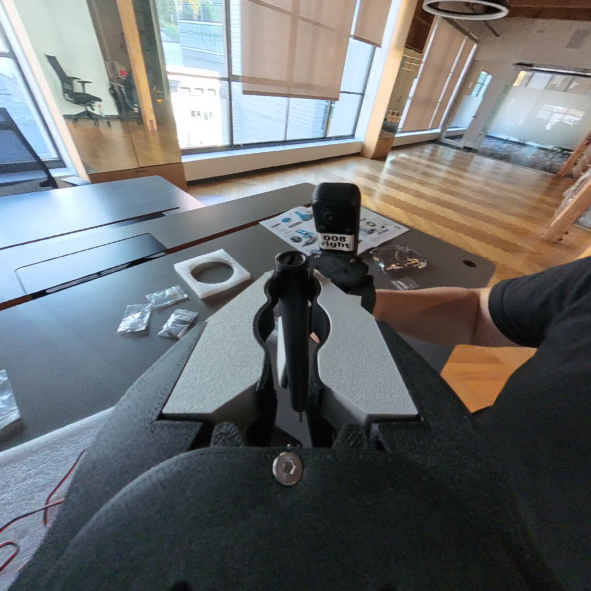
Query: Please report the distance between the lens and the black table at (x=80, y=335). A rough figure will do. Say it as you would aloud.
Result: thirty-nine centimetres
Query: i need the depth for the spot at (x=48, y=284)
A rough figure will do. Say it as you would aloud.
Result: forty-six centimetres
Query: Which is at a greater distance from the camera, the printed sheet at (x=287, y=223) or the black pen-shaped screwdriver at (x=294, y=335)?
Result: the printed sheet
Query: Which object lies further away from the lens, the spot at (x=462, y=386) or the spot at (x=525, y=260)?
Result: the spot at (x=525, y=260)
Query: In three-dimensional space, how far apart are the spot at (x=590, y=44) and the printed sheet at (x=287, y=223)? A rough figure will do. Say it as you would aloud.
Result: eight hundred seventy-two centimetres
